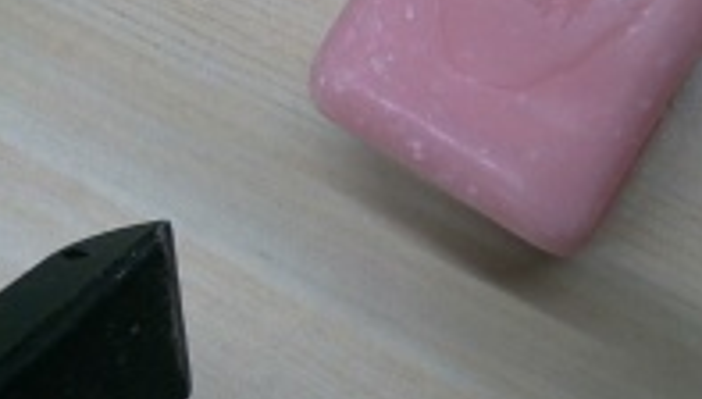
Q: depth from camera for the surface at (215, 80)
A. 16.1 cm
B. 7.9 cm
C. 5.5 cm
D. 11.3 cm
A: A. 16.1 cm
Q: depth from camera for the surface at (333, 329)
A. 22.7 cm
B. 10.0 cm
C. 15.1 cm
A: C. 15.1 cm
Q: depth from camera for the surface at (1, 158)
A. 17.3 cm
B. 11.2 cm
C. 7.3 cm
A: A. 17.3 cm
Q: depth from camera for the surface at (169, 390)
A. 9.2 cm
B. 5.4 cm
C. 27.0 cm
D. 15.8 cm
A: A. 9.2 cm
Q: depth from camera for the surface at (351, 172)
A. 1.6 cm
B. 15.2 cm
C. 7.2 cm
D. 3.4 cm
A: B. 15.2 cm
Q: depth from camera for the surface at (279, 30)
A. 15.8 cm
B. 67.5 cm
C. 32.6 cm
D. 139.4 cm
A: A. 15.8 cm
